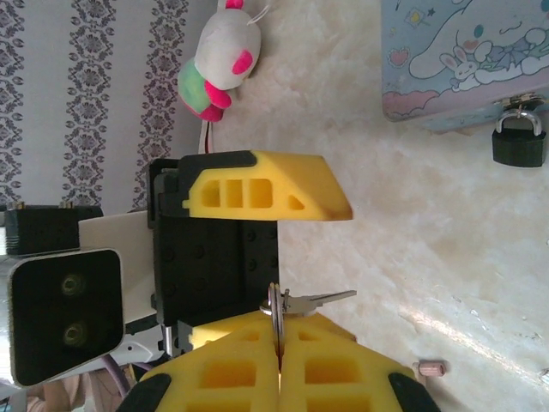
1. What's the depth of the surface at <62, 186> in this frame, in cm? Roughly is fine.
The camera is 64 cm from the surface at <62, 186>.
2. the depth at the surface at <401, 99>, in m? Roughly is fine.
The depth is 0.26 m.
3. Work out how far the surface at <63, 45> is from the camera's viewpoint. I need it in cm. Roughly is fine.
Approximately 58 cm.
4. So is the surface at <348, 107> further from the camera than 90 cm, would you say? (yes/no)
no
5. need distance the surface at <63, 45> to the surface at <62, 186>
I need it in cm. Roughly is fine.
They're about 25 cm apart.
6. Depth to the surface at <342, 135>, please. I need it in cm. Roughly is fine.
40 cm, roughly.
